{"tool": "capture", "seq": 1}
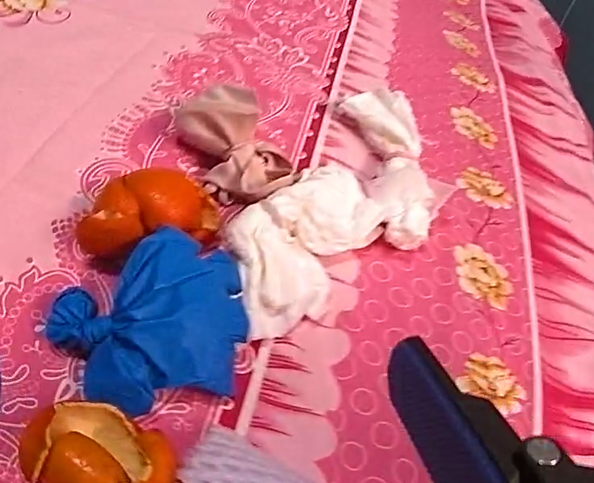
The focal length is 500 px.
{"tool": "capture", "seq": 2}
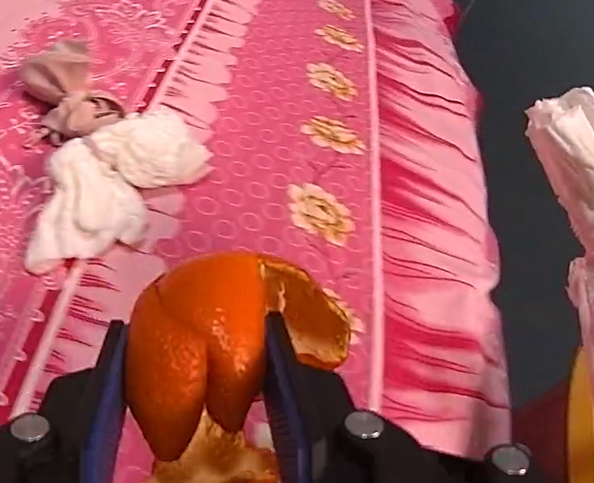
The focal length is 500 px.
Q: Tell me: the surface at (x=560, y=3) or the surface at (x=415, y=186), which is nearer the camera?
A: the surface at (x=415, y=186)
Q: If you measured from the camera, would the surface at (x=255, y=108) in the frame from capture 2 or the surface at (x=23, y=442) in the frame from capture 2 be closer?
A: the surface at (x=23, y=442) in the frame from capture 2
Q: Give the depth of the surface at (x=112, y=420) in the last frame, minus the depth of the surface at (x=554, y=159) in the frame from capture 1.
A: -37.7 cm
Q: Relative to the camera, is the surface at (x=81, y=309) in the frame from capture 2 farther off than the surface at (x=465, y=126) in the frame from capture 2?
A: no
